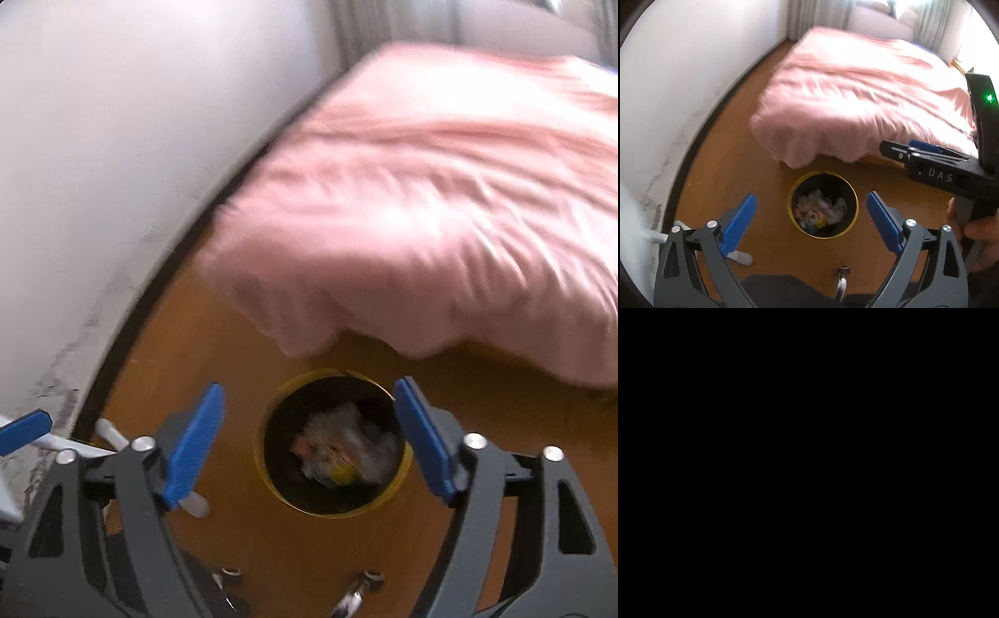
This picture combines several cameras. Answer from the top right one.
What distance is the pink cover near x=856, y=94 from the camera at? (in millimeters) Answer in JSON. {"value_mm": 556}
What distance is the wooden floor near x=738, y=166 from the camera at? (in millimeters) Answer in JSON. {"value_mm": 762}
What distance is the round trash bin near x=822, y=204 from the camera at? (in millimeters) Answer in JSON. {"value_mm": 616}
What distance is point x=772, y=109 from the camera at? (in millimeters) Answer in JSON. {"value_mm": 426}
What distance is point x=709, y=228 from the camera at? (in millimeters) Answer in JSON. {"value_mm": 66}
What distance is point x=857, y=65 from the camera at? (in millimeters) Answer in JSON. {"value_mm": 728}
